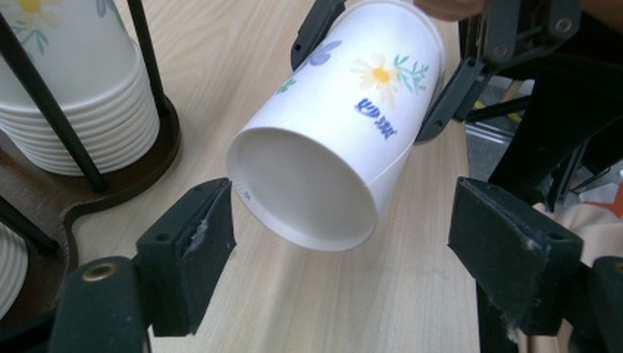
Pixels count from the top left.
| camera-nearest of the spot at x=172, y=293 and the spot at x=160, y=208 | the spot at x=172, y=293 |
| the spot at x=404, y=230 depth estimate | 21.3 centimeters |
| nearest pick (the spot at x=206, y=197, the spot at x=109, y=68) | the spot at x=206, y=197 |
